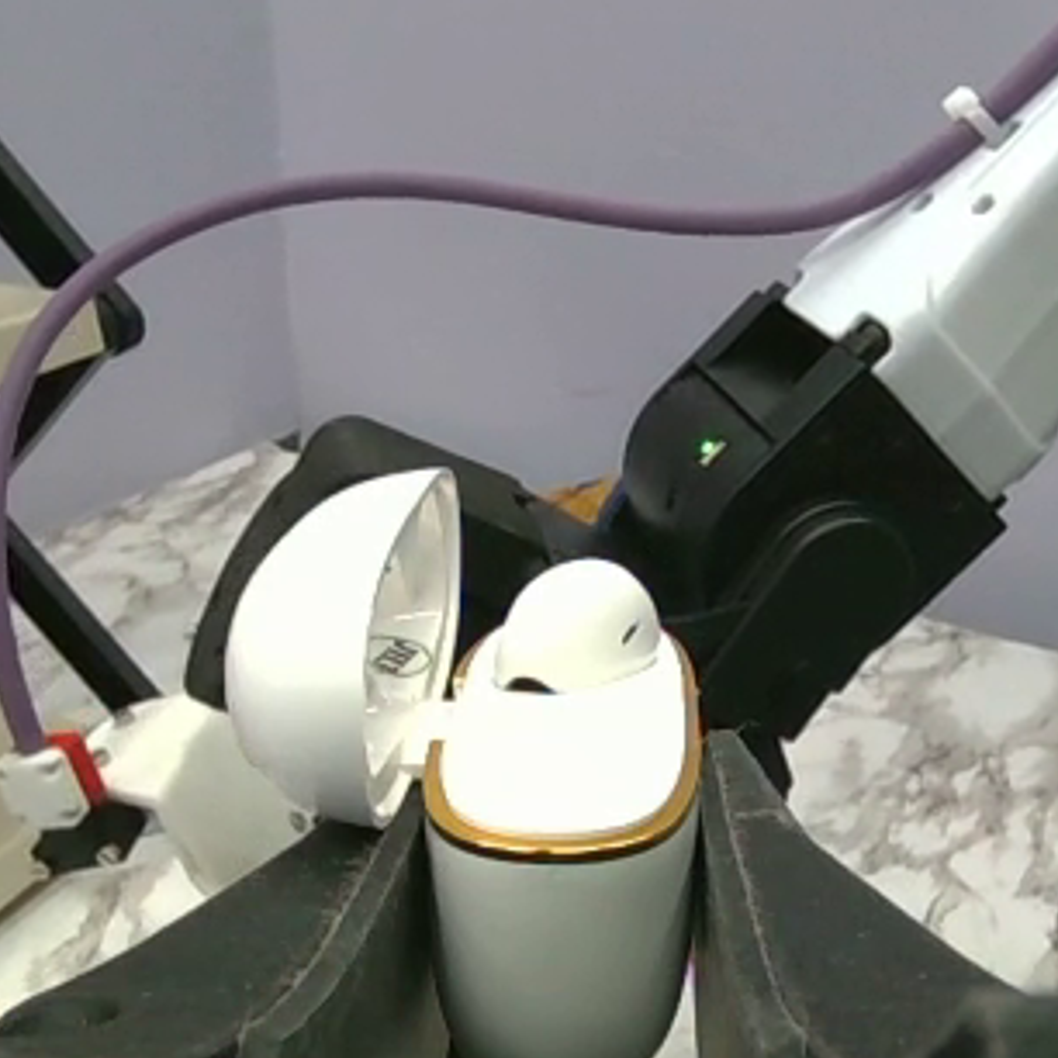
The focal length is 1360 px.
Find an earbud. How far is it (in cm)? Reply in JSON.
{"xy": [582, 627], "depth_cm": 12.8}
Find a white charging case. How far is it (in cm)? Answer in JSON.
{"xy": [561, 793], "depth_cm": 10.5}
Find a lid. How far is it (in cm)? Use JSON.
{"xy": [344, 620], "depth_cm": 10.2}
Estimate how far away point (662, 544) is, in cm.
31.3
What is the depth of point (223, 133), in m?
0.923
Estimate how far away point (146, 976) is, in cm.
8.2
